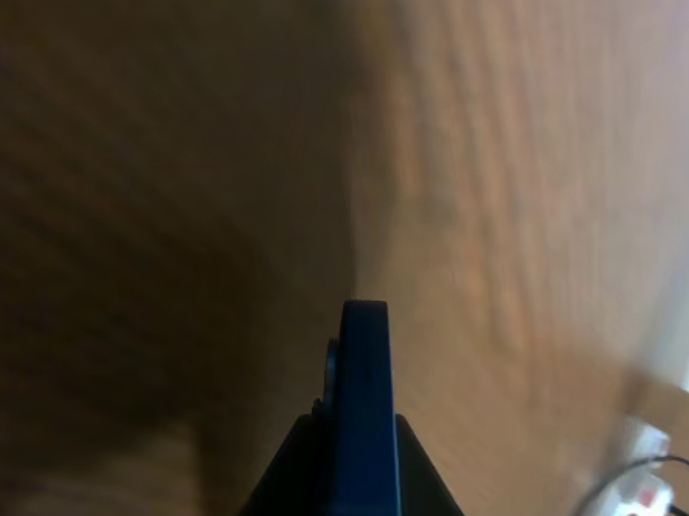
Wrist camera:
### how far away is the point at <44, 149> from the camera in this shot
62 mm.

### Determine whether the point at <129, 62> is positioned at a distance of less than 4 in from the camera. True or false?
True.

